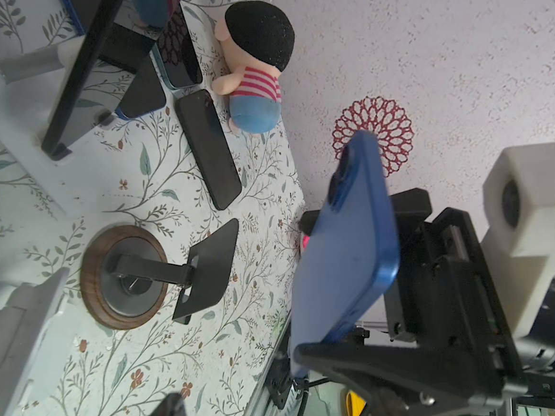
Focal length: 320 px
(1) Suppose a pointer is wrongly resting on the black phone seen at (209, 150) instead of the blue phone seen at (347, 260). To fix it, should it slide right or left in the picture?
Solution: Right
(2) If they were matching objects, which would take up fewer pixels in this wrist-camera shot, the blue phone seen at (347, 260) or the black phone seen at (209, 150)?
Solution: The black phone
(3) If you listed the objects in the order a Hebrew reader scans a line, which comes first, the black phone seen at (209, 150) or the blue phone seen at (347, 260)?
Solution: The blue phone
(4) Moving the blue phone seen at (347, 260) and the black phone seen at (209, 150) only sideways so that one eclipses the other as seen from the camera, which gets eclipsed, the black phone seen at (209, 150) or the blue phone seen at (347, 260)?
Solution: The black phone
